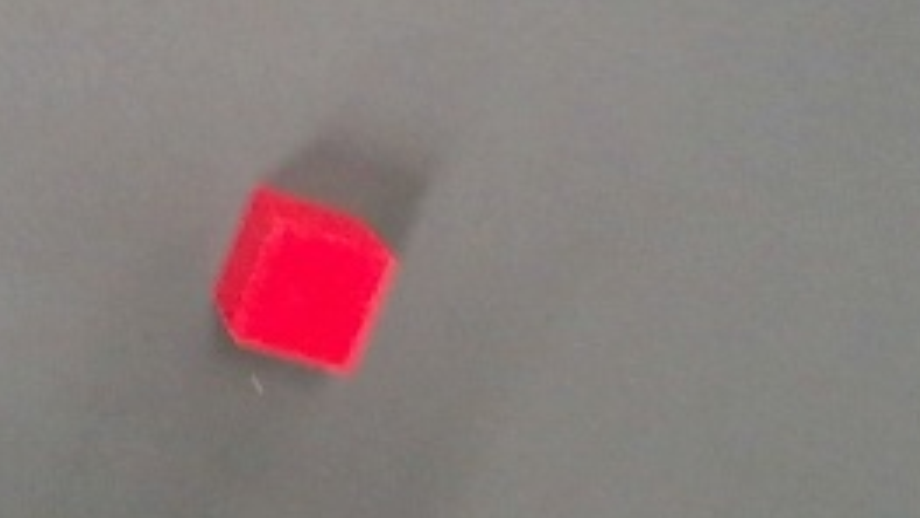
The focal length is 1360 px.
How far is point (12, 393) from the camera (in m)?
0.38
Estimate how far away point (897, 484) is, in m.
0.46
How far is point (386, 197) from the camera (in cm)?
39.6
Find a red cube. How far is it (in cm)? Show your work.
Location: (306, 267)
Edge pixels: (230, 257), (379, 307)
Size in the image = sqrt((379 - 230)^2 + (307 - 257)^2) = 157 px
True size ≈ 4.3 cm
Depth = focal length * true size / size in the image = 1360 * 4.3 / 157 = 37.2 cm
